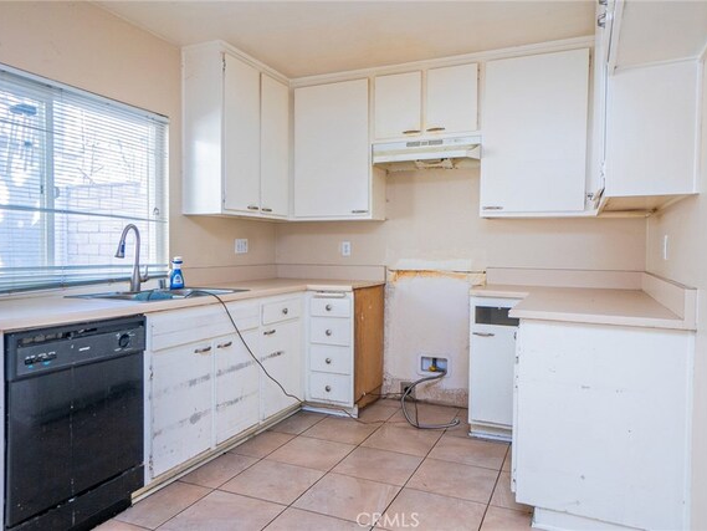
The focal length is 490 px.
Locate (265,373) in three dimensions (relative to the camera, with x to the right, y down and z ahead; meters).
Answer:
(-0.52, 0.64, 2.91)

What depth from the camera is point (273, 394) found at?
3.00 metres

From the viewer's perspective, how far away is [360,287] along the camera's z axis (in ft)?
10.9

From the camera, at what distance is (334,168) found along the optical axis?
349cm

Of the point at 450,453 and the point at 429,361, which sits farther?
the point at 429,361

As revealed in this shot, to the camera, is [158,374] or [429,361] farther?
[429,361]

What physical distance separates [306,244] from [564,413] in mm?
2494

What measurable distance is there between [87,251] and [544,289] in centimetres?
259

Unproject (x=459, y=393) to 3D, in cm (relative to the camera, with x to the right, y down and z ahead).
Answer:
(74, 90, 350)

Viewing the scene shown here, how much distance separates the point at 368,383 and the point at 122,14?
2.65 metres

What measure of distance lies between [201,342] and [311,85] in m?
2.08

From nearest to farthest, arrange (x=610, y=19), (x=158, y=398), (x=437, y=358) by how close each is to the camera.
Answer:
(x=610, y=19)
(x=158, y=398)
(x=437, y=358)

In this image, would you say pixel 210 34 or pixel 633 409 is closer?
pixel 633 409

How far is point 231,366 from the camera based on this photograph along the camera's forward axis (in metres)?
2.61

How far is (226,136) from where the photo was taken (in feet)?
9.76

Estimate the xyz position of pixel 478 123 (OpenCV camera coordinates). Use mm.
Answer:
(780, -881, 3084)

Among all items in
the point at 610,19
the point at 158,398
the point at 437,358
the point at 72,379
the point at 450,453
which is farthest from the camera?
the point at 437,358

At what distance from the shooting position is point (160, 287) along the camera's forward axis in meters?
2.82

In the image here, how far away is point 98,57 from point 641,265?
3263 mm

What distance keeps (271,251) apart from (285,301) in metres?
1.00

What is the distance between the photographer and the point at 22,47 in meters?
2.13

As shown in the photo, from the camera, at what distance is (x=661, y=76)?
179 cm

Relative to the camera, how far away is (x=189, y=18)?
261 cm
